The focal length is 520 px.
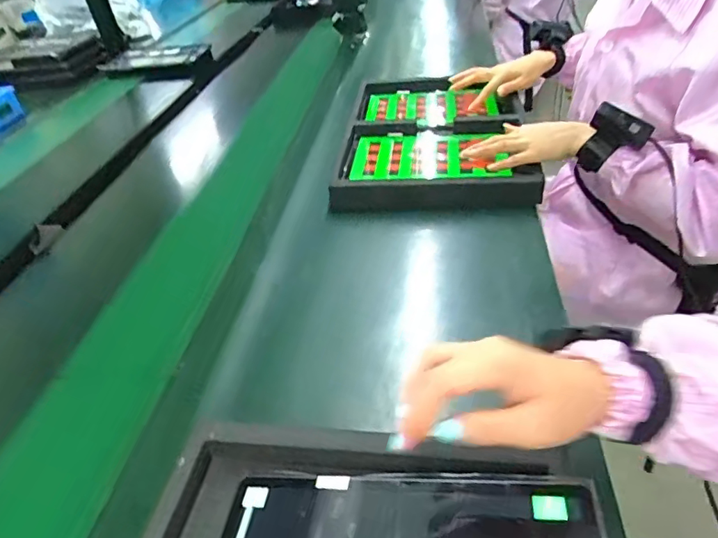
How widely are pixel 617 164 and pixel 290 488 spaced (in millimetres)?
525

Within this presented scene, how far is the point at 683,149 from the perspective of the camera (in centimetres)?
58.8

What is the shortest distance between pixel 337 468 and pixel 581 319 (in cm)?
59.4

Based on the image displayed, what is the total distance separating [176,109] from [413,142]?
2.471ft

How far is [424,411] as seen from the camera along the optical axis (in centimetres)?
29.5

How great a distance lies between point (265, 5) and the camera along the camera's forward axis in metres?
1.719

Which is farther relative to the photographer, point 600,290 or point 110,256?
point 110,256

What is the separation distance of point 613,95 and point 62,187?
1994mm

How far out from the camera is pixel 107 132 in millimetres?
1938

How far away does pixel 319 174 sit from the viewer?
711 millimetres

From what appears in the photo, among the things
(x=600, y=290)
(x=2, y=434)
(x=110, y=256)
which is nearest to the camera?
(x=600, y=290)

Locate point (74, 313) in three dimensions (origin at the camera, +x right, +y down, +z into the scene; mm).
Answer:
(-695, 108, 1292)

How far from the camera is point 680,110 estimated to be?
0.585 meters

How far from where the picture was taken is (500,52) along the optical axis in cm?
166.9

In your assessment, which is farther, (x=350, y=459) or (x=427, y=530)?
(x=350, y=459)

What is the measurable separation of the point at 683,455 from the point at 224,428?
1.081 ft

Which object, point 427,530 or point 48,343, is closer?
point 427,530

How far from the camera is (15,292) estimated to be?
1191 millimetres

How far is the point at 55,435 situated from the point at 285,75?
37.15 inches

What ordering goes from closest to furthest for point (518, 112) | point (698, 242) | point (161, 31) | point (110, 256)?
point (698, 242) → point (518, 112) → point (110, 256) → point (161, 31)

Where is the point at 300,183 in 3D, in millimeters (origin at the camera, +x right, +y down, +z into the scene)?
(-80, -116, 709)

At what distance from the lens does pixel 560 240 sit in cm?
85.0

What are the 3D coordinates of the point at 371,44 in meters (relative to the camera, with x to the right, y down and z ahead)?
(0.034, -0.573, 1.321)
